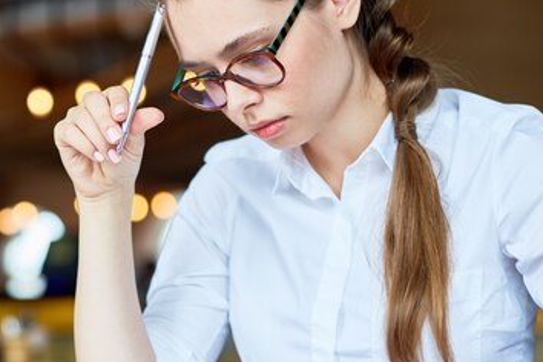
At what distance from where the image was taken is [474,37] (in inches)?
296

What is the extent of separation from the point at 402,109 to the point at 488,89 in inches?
250

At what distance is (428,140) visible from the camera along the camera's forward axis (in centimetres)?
133

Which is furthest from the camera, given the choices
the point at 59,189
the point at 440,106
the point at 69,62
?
the point at 59,189

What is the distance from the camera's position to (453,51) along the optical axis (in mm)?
7343

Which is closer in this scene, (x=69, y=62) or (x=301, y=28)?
(x=301, y=28)

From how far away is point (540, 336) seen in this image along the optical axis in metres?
4.41

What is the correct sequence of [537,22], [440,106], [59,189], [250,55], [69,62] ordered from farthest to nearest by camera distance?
1. [59,189]
2. [69,62]
3. [537,22]
4. [440,106]
5. [250,55]

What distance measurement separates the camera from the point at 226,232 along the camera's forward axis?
57.8 inches

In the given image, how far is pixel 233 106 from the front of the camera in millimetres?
1191

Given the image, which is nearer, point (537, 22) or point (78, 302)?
point (78, 302)

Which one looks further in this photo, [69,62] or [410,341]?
[69,62]

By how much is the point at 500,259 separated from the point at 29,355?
4.53 metres

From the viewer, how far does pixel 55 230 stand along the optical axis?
1034 cm

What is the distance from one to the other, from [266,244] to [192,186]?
154 mm

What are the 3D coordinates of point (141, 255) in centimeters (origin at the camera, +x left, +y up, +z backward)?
(131, -75, -1087)

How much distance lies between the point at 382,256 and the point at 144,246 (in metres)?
9.86

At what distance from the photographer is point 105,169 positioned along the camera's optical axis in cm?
117

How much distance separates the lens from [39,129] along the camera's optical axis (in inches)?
372

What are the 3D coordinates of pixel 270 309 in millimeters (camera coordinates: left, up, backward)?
(1, -161, -1357)

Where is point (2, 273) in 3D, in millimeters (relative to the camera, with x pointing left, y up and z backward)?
(2889, -994, -11463)

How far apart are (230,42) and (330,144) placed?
0.26 metres

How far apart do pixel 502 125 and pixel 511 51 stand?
6.38 meters
